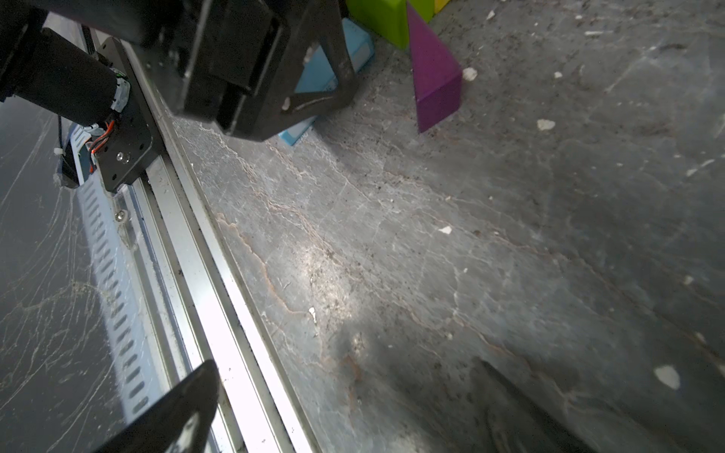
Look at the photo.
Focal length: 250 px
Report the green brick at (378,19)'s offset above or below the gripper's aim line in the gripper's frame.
0.127 m up.
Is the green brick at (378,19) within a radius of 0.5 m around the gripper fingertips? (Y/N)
Y.
